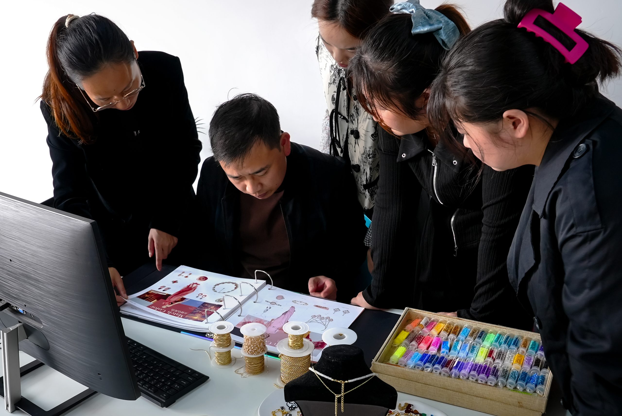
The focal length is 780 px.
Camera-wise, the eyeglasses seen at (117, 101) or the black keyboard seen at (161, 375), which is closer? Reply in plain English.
That's the black keyboard.
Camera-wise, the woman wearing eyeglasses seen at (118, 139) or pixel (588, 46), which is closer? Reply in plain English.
That's pixel (588, 46).
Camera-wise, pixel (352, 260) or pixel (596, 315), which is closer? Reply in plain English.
That's pixel (596, 315).
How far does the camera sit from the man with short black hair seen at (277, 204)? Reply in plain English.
Depth: 6.4 ft.
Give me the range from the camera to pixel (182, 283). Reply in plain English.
5.7 ft or so.
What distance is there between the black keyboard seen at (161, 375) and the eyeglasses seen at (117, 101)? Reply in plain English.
I'd say 2.2 ft.
